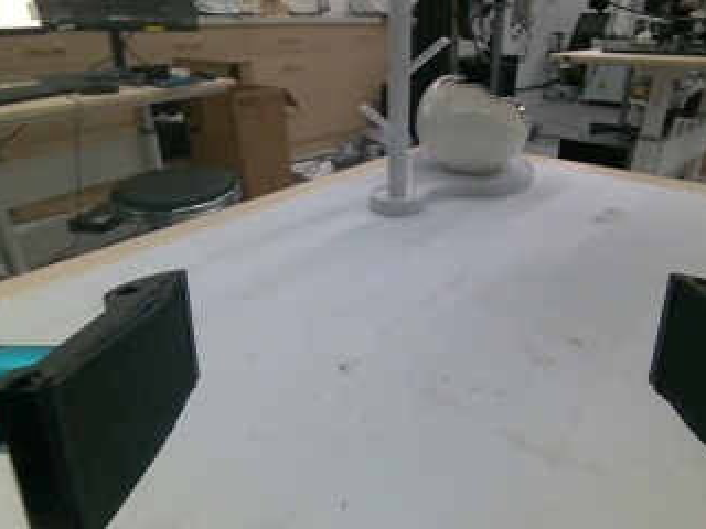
Report the depth value at the surface at (x=137, y=325).
=> 7.2 cm
need distance the glossy white egg-shaped bowl at (x=471, y=124) to the surface at (x=700, y=144)
=> 240.4 cm
For my depth test, please say which of the surface at (x=398, y=71) and the glossy white egg-shaped bowl at (x=471, y=124) is the farther object.
=> The glossy white egg-shaped bowl at (x=471, y=124)
depth from camera for the surface at (x=693, y=131)
=> 215.9 cm
distance camera the surface at (x=700, y=144)
=> 226.7 cm
Pick the nearer of the surface at (x=693, y=34) and the surface at (x=314, y=389).
=> The surface at (x=314, y=389)
